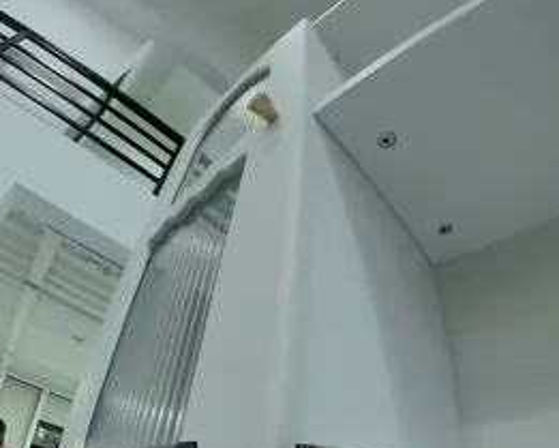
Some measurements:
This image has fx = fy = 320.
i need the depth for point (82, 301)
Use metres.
Roughly 2.524 metres
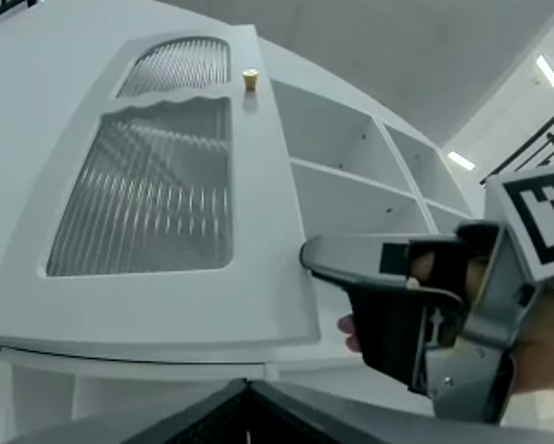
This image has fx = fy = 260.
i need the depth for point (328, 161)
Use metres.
Roughly 0.842 metres
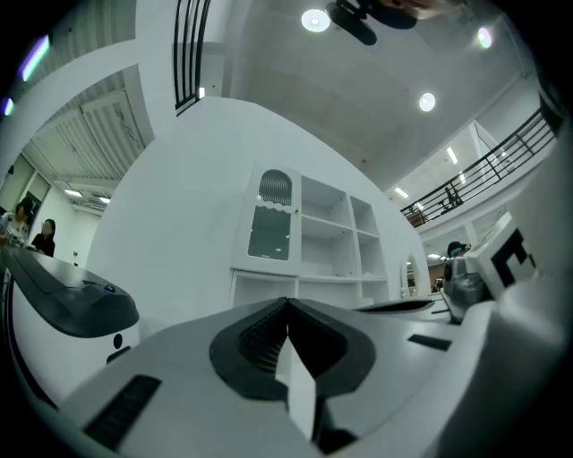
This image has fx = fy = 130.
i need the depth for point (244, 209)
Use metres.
Roughly 0.602 metres
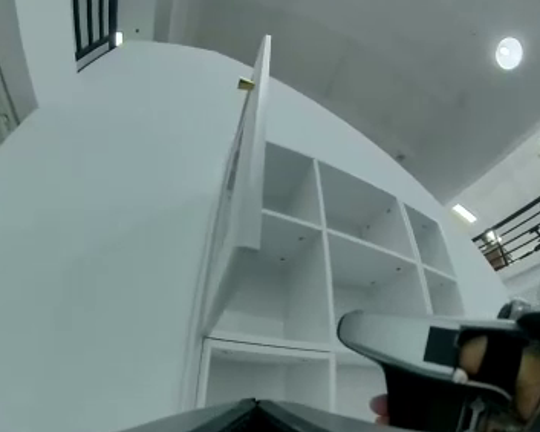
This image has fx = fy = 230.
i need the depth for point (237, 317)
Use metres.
Roughly 0.620 metres
